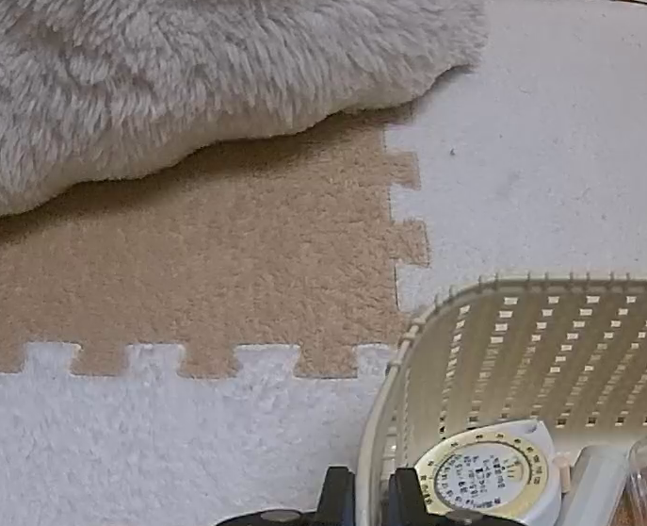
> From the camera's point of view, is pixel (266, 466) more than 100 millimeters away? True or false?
true
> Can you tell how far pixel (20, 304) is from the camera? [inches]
11.5 inches
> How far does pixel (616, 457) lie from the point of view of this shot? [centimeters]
22.6 centimeters
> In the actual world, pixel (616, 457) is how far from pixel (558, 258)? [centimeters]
11.0 centimeters
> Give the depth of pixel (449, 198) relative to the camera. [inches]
13.0 inches
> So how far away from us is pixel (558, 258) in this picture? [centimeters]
31.0 centimeters
